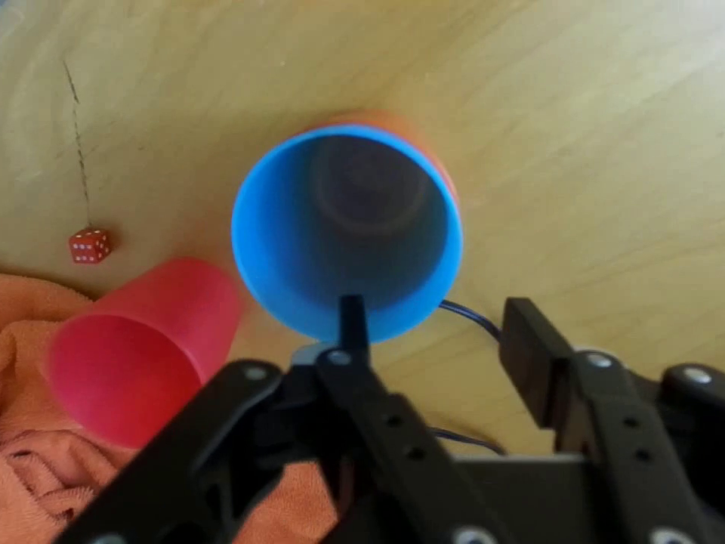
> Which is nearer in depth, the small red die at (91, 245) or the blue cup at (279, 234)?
the blue cup
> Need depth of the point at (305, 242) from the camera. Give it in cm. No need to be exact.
24 centimetres
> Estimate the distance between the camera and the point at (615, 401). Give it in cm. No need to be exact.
10 centimetres
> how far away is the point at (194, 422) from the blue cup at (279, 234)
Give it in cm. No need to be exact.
13 centimetres
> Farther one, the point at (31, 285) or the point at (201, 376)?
the point at (31, 285)
